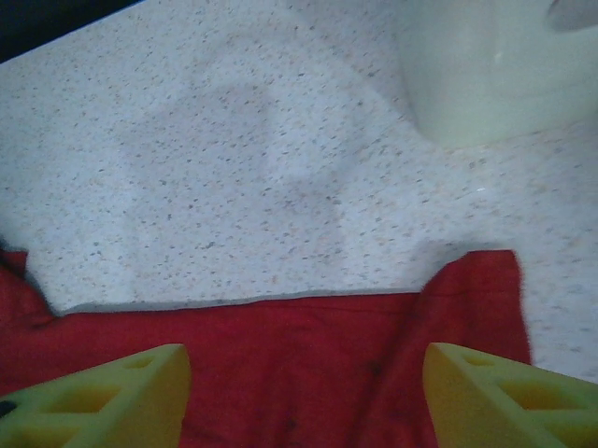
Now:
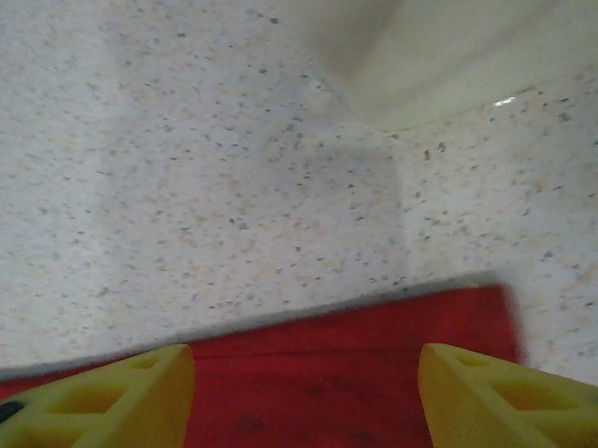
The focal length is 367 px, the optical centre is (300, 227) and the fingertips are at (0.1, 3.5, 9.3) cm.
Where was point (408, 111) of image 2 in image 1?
[462, 136]
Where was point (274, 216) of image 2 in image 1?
[362, 196]
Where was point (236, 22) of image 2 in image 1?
[343, 72]
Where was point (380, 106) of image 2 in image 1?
[445, 131]
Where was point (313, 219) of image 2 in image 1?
[391, 200]
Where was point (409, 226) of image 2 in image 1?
[459, 208]
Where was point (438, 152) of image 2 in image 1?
[480, 164]
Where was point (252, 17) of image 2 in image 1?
[355, 70]
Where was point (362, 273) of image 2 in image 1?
[424, 237]
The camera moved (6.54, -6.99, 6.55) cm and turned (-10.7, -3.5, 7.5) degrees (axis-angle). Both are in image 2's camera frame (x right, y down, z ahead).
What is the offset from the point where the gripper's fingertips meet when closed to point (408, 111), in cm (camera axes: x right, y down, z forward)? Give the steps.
In image 1: (462, 136)
Lens distortion: small
Corrected for the turn = (462, 136) rotated by (10.7, 3.5, -7.5) degrees = (483, 30)
Disparity in y = 30 - 111 = -81 px
Pixels from centre = 30 - 227 = -197 px
Depth = (focal length * move down - pixels from centre * move ahead) / disparity = (367 * (-6.99) - (-197) * 6.55) / (-81) = (-2565.33 - (-1290.35)) / (-81) = -1274.98 / (-81) = 15.7 cm
Right of the camera = (x - centre x) * depth / focal length = (408 - 300) * 15.7 / 367 = 4.6 cm
Down from the camera = (y - centre y) * depth / focal length = (111 - 227) * 15.7 / 367 = -5.0 cm
Offset = (right, down, depth) - fingertips = (4.6, -5.0, 15.7) - (0.1, 3.5, 9.3) = (4.5, -8.5, 6.4) cm
Between the fingers? no
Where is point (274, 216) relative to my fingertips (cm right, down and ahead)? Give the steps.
In image 1: (362, 196)
Lens distortion: small
Corrected for the turn = (362, 196) rotated by (10.7, 3.5, -7.5) degrees = (379, 114)
Disparity in x = 379 - 274 = 105 px
Pixels from centre = 379 - 300 = 79 px
Depth = (focal length * move right - pixels from centre * move ahead) / disparity = (367 * 6.54 - 79 * 6.55) / 105 = (2400.18 - 517.45) / 105 = 1882.73 / 105 = 17.9 cm
Right of the camera = (x - centre x) * depth / focal length = (274 - 300) * 17.9 / 367 = -1.3 cm
Down from the camera = (y - centre y) * depth / focal length = (216 - 227) * 17.9 / 367 = -0.5 cm
Offset = (right, down, depth) - fingertips = (-1.3, -0.5, 17.9) - (0.1, 3.5, 9.3) = (-1.4, -4.0, 8.6) cm
Between the fingers? no
